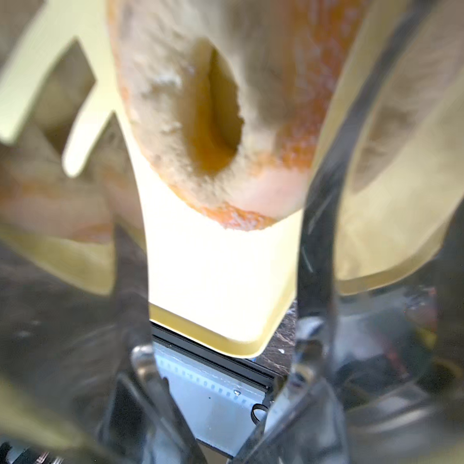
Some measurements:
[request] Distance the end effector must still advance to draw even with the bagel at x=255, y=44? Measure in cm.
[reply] 1.0 cm
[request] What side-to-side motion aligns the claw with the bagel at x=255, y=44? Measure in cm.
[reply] 0.8 cm to the right
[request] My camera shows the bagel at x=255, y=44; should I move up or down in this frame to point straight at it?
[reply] up
